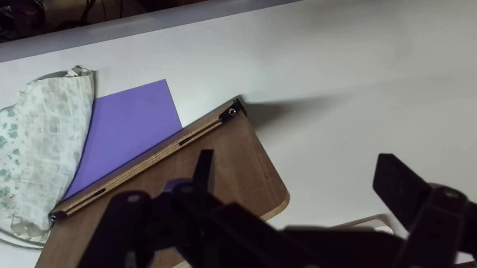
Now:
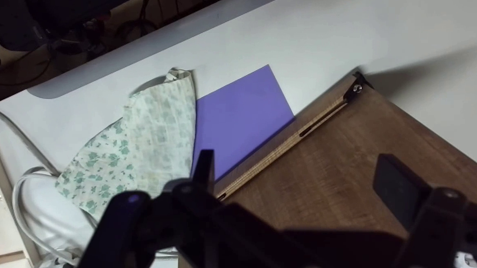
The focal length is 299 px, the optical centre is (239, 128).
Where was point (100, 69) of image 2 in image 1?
[5, 53]
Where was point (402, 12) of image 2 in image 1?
[278, 57]
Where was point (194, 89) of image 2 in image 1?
[94, 88]
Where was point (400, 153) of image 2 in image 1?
[238, 164]
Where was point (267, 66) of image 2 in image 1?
[164, 80]
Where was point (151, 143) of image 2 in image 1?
[42, 132]
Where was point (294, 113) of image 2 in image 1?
[182, 125]
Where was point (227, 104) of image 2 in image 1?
[123, 108]
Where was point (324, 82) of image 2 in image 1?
[211, 102]
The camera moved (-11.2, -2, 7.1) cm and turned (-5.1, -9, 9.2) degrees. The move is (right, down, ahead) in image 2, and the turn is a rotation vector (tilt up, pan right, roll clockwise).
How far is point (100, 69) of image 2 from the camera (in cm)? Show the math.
Match in image 1: (5, 53)
Lens distortion: small
With the camera's turn undone = (5, 53) rotated by (5.1, 9, -9.2) degrees = (59, 65)
Parallax in x = 59 − 100 = -41 px
Pixels from centre = 59 − 239 = -180 px
Depth = (focal length × move right − pixels from centre × move ahead) ÷ parallax = (299 × (-11.2) − (-180) × 7.1) ÷ (-41) = (-3348.8 − (-1278)) ÷ (-41) = -2070.8 ÷ (-41) = 50.5 cm
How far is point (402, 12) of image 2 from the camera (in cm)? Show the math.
Match in image 1: (278, 57)
Lens distortion: small
With the camera's turn undone = (278, 57) rotated by (5.1, 9, -9.2) degrees = (314, 16)
Parallax in x = 314 − 402 = -88 px
Pixels from centre = 314 − 239 = 75 px
Depth = (focal length × move right − pixels from centre × move ahead) ÷ parallax = (299 × (-11.2) − 75 × 7.1) ÷ (-88) = (-3348.8 − 532.5) ÷ (-88) = -3881.3 ÷ (-88) = 44.1 cm
